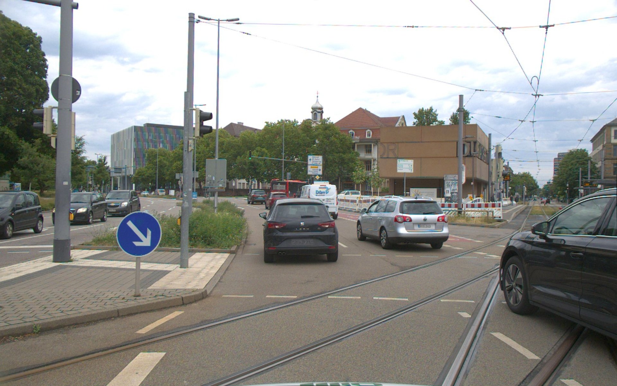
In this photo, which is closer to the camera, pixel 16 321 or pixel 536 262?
pixel 16 321

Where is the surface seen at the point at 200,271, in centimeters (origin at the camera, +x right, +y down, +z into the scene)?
(-232, 160, 1066)

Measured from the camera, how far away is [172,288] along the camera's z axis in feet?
28.0

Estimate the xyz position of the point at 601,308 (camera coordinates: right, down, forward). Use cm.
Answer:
(278, 109, 500)

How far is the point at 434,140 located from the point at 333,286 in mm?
41670

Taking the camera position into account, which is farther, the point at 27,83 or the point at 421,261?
the point at 27,83

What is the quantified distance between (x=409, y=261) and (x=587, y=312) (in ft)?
24.0

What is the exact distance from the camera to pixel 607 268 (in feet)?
16.3

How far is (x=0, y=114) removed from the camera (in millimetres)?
45918

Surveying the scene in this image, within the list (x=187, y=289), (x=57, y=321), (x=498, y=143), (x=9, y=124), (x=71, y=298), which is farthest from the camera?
(x=9, y=124)

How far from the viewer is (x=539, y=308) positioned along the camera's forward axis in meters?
6.39

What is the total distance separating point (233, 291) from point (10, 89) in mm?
49170

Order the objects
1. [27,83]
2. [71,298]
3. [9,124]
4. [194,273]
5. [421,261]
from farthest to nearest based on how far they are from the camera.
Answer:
1. [9,124]
2. [27,83]
3. [421,261]
4. [194,273]
5. [71,298]

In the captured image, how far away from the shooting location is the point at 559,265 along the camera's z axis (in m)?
5.83

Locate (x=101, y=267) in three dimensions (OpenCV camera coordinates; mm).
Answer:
(-4403, 1521, 10745)

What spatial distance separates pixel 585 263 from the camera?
5.33m

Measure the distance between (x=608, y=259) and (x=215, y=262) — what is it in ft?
29.2

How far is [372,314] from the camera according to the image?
6817 mm

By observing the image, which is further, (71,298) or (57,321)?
(71,298)

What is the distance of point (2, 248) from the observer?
1457 centimetres

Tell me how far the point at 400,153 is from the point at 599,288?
1787 inches

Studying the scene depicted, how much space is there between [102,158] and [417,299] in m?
69.3

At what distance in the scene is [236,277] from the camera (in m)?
10.2
